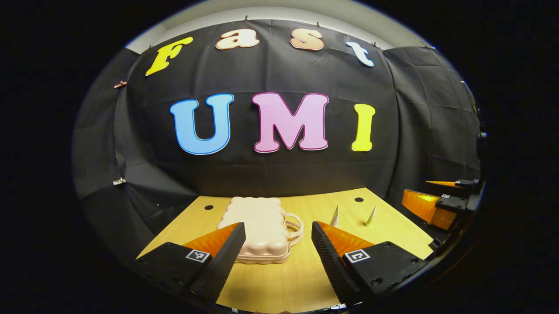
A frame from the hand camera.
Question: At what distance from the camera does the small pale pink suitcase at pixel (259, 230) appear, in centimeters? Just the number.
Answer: 32.9

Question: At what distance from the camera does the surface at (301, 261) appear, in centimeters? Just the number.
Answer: 32.0

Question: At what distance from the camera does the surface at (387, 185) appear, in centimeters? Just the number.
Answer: 80.8

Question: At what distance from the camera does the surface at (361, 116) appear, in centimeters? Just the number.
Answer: 63.1

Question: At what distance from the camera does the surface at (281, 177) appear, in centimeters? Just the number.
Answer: 70.8

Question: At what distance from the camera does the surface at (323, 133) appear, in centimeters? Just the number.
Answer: 63.5

